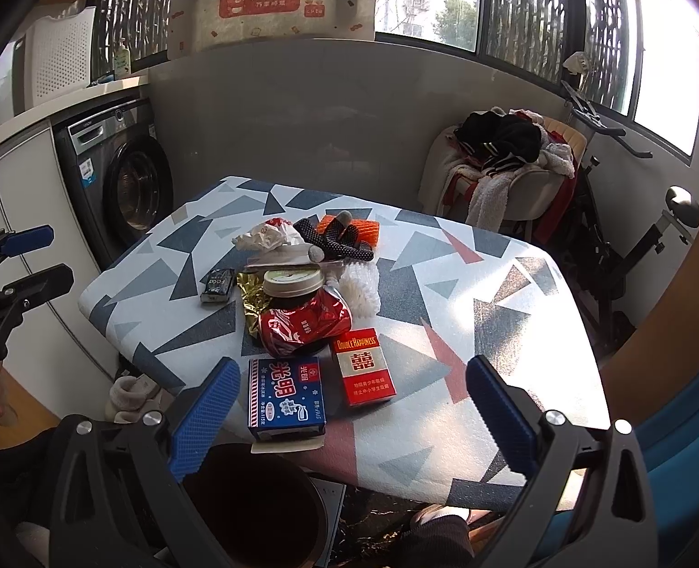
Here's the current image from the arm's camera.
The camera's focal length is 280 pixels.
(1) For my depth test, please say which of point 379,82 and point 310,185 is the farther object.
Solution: Point 310,185.
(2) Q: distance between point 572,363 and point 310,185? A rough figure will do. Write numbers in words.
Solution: One thousand three hundred twenty-five millimetres.
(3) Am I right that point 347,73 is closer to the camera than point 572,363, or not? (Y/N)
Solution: N.
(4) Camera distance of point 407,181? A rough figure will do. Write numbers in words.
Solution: One thousand three hundred eighty-three millimetres.
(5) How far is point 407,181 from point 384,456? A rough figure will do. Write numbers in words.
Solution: One thousand three hundred sixty-three millimetres.
